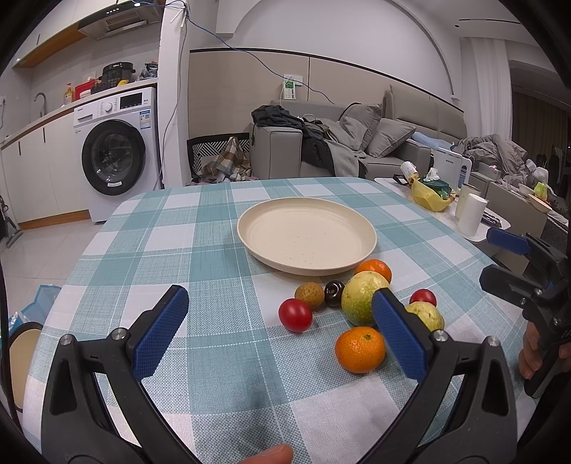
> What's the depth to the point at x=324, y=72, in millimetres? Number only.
1585
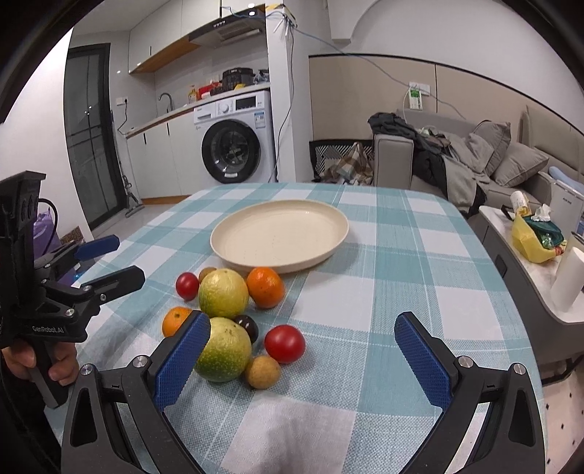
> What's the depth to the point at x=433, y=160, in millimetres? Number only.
909
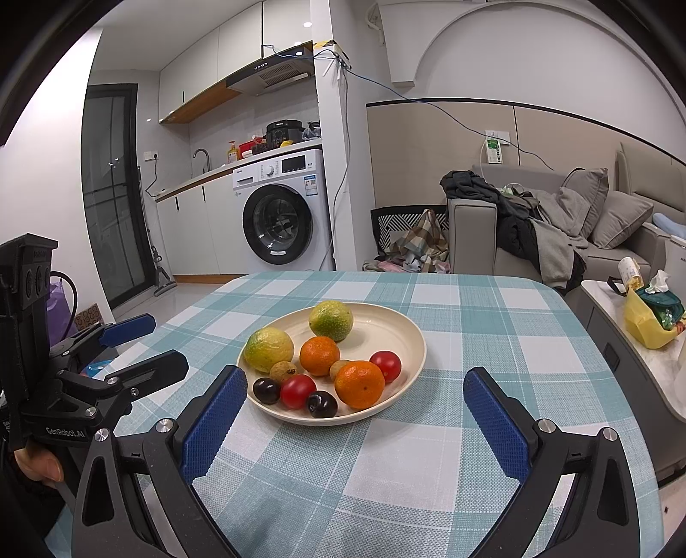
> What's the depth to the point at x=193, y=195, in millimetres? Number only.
1611
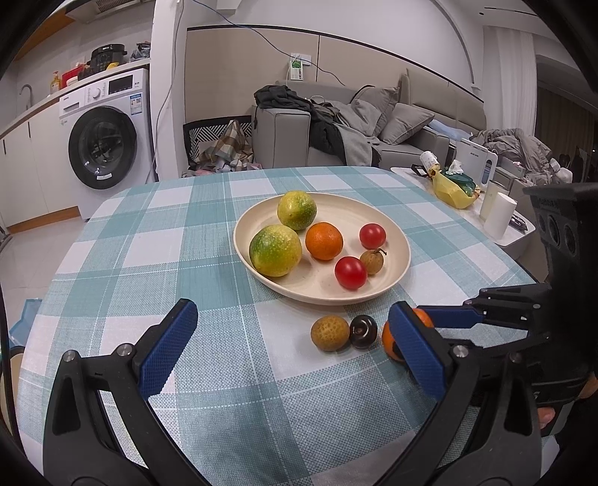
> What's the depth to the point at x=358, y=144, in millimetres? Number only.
1130
